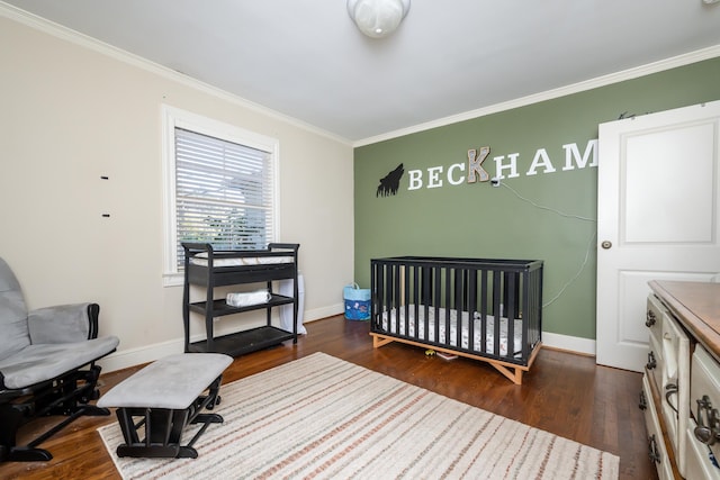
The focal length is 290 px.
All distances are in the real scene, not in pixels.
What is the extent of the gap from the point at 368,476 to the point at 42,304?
2240 mm

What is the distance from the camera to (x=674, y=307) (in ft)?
3.21

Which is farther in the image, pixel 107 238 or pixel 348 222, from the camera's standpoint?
pixel 348 222

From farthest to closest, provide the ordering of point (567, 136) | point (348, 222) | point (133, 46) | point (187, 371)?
point (348, 222)
point (567, 136)
point (133, 46)
point (187, 371)

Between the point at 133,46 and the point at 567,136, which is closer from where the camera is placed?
the point at 133,46

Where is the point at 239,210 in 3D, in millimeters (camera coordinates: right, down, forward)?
(-1196, -289, 2848)

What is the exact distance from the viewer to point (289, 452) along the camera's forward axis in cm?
132

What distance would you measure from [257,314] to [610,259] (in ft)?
10.4

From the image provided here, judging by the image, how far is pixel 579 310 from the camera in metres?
2.48

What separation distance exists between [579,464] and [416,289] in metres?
1.39

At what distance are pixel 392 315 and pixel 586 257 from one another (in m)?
1.73

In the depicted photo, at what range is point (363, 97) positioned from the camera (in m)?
2.74

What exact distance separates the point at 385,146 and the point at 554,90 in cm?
183

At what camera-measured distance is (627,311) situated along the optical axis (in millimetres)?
2150

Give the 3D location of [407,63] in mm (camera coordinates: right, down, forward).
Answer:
(363, -1342, 2188)

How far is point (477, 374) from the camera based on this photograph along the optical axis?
2.10 m

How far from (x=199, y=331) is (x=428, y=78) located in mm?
2945

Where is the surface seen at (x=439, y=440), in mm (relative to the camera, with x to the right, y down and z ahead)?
(385, 973, 1399)

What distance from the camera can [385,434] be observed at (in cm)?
144

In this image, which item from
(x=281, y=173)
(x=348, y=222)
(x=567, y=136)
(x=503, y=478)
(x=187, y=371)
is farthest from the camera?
(x=348, y=222)

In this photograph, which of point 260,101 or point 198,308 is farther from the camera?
point 260,101

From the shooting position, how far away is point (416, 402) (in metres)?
1.73

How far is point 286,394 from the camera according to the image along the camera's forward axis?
1825 mm
